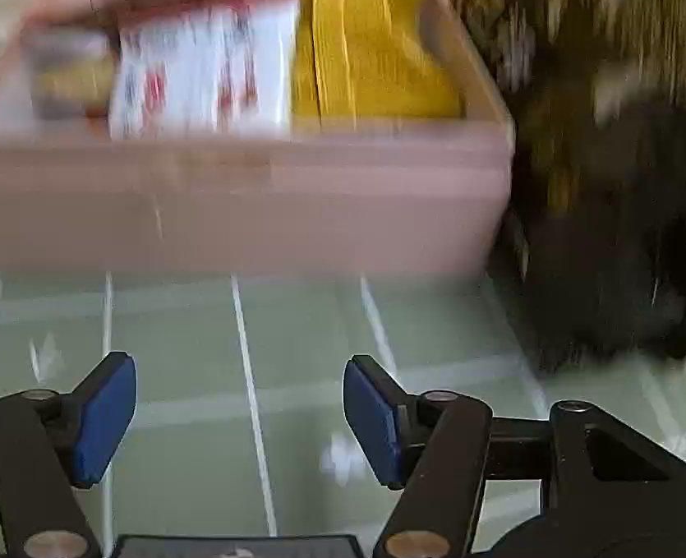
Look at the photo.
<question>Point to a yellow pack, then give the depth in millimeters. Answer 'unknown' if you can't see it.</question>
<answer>(370, 45), 236 mm</answer>
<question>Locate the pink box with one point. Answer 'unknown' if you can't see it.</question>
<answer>(231, 209)</answer>
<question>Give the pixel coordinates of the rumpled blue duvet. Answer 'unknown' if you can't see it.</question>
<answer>unknown</answer>
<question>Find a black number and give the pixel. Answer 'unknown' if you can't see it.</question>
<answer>unknown</answer>
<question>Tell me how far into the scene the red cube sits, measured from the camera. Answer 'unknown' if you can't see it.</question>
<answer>unknown</answer>
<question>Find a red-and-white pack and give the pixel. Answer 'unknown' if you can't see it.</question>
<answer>(206, 70)</answer>
